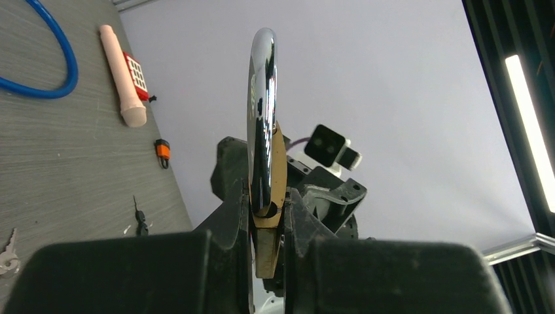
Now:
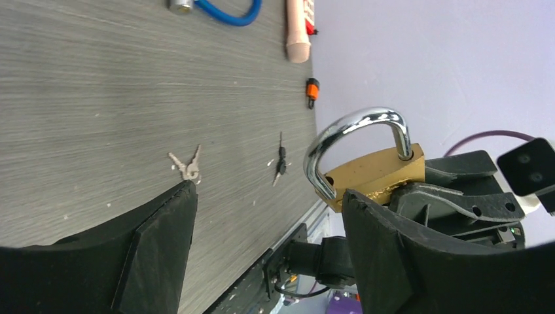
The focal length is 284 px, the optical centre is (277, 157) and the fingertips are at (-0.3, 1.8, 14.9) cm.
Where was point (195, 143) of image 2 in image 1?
[7, 228]
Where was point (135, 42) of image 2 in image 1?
out of view
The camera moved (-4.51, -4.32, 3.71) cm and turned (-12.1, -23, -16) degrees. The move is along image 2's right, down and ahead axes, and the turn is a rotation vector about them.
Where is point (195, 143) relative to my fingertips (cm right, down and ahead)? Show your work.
In image 1: (7, 228)
Lens distortion: small
With the camera's turn undone = (7, 228) rotated by (12.1, 23, 16) degrees = (171, 112)
Parallax in y = 112 − 143 = -31 px
Pixels from centre = 112 − 157 = -45 px
Depth = (focal length × move down − pixels from centre × move ahead) / parallax = (284 × (-4.32) − (-45) × 3.71) / (-31) = (-1226.88 − (-166.95)) / (-31) = -1059.93 / (-31) = 34.2 cm
Right of the camera = (x − centre x) × depth / focal length = (195 − 277) × 34.2 / 284 = -9.9 cm
Down from the camera = (y − centre y) × depth / focal length = (143 − 157) × 34.2 / 284 = -1.7 cm
Offset = (right, down, depth) − fingertips = (-9.9, -1.7, 34.2) − (-0.3, 1.8, 14.9) = (-9.6, -3.5, 19.3) cm
Would the fingertips close on that exact spot? no
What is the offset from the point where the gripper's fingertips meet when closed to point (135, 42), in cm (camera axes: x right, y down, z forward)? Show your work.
In image 1: out of view, so can't triangulate
Depth by eye ≈ 27.2 cm
Right of the camera ≈ -13.8 cm
Down from the camera ≈ -11.2 cm
Offset = (right, down, depth) − fingertips = (-13.8, -11.2, 27.2) − (-0.3, 1.8, 14.9) = (-13.5, -13.0, 12.3) cm
Would the fingertips close on that exact spot? no
